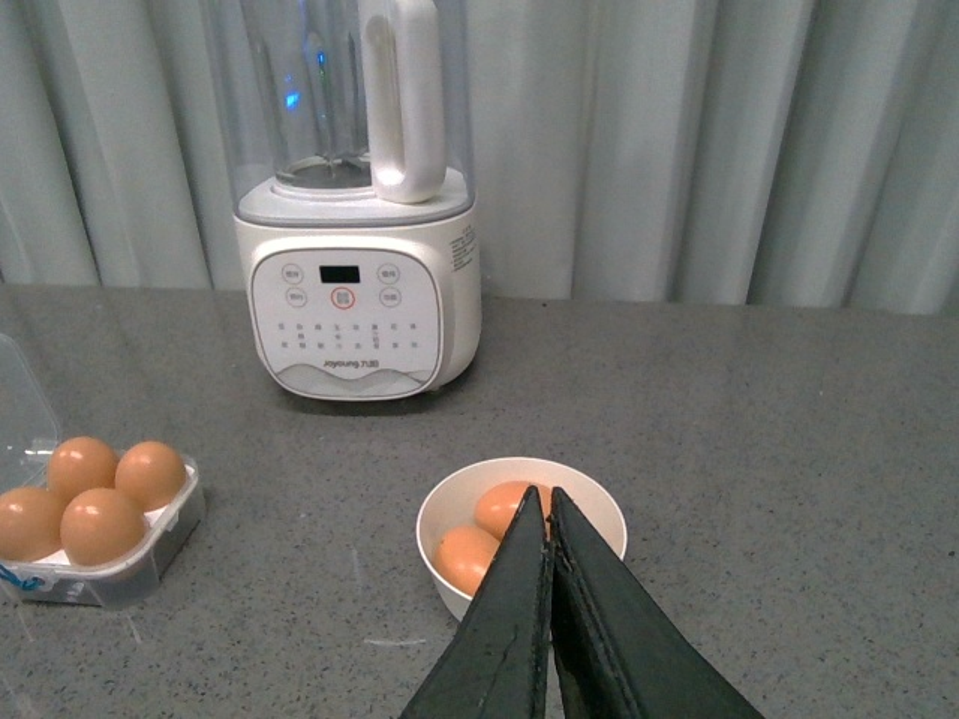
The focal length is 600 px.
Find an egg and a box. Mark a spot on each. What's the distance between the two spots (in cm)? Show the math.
Egg: at (32, 510), depth ≈ 34.6 cm
Box: at (114, 584), depth ≈ 33.6 cm
Difference across the image ≈ 6.8 cm
Depth difference = 34.6 − 33.6 = 1.0 cm
Total distance = √(difference across the image² + depth difference²) = √(6.8² + 1.0²) = 6.9 cm
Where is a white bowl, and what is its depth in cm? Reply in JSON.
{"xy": [447, 505], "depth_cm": 36.8}
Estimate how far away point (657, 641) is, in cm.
6.7
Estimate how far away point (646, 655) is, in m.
0.065
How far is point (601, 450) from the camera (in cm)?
47.8
